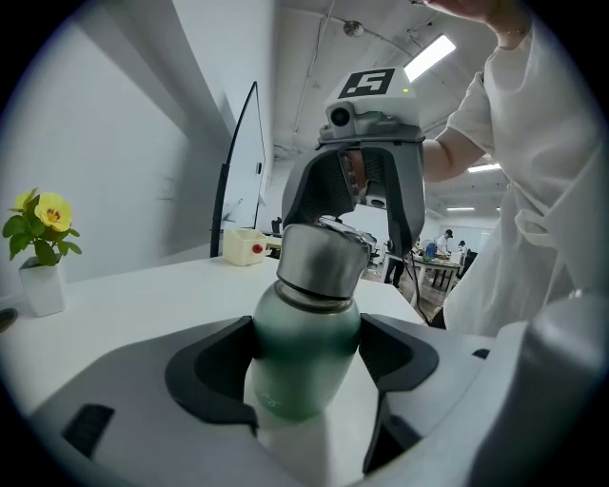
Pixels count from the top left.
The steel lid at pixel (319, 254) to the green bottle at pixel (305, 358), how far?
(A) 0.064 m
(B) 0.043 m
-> A
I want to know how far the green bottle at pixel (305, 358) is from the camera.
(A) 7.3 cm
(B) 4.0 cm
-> A
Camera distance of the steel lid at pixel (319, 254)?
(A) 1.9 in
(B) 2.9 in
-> B
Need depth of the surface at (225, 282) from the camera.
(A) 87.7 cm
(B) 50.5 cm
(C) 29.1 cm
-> C
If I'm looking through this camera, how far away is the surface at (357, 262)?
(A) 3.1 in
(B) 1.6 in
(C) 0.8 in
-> A
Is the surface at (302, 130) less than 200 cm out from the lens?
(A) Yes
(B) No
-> B
